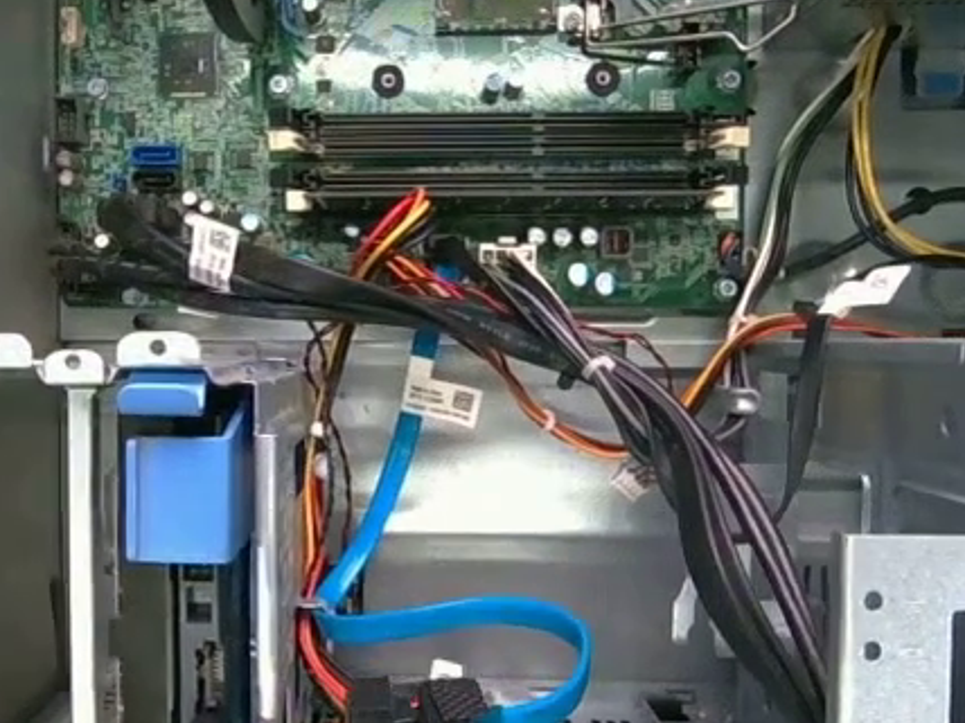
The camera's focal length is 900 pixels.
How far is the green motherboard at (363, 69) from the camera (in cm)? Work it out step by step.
Real size ≈ 24.3 cm
Edge pixels: (59, 69), (747, 69)
Apparent size = 747 − 59 = 688 px
Depth = focal length × real size / apparent size = 900 × 24.3 / 688 = 31.8 cm
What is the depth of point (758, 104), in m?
0.317
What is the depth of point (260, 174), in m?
0.319
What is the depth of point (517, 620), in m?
0.209
